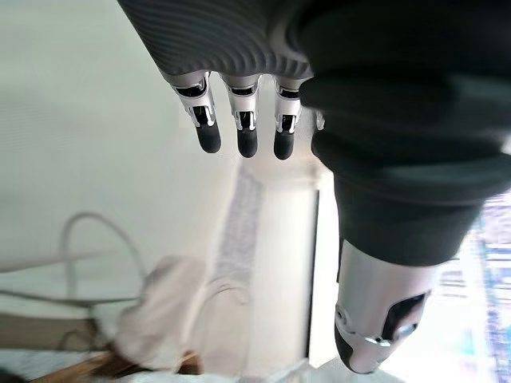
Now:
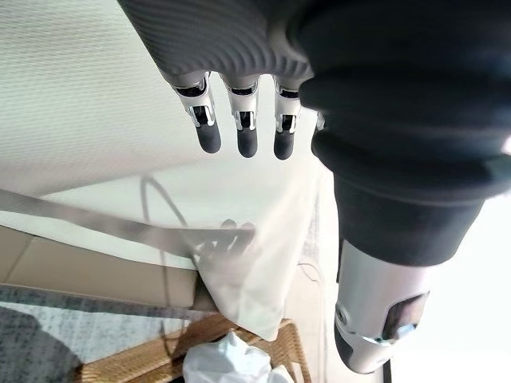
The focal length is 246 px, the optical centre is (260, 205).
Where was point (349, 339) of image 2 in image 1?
on the gripper
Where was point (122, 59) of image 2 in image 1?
[39, 190]
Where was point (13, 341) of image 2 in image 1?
out of view
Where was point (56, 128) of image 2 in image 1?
out of view
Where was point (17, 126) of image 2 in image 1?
out of view
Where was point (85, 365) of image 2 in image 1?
out of view
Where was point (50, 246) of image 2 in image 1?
out of view
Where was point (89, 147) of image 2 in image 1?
[10, 241]
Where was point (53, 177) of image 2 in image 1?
out of view
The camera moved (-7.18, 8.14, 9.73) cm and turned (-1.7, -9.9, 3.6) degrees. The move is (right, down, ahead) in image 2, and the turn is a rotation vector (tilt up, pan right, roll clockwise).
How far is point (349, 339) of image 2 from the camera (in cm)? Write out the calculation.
Match in image 1: it moves with the camera, so can't triangulate
Depth ≈ 11.5 cm
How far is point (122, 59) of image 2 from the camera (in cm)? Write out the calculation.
Match in image 1: (39, 190)
Lens distortion: small
With the camera's turn undone = (39, 190) rotated by (1.7, 9.9, -3.6) degrees = (105, 196)
Shift in y = 196 - 59 = 137 px
Pixels from centre = 196 - 205 = -9 px
Depth = (focal length × move down - pixels from centre × move ahead) / shift = (246 × 8.14 - (-9) × 9.73) / 137 = (2002.44 - (-87.57)) / 137 = 2090.01 / 137 = 15.3 cm
